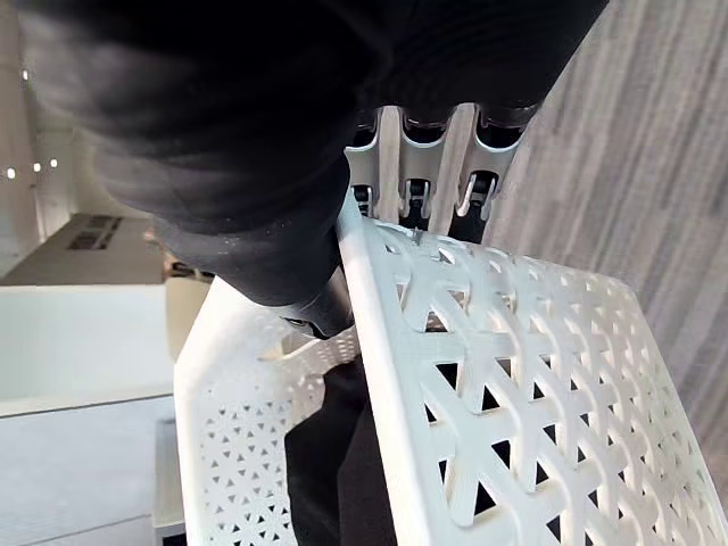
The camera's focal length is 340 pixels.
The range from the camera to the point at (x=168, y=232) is 6.5cm.
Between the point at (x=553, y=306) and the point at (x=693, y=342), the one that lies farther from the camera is the point at (x=693, y=342).
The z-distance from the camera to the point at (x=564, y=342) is 12.2cm.
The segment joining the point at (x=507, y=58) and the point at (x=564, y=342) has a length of 9.5cm.
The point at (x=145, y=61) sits 4.0cm from the camera.
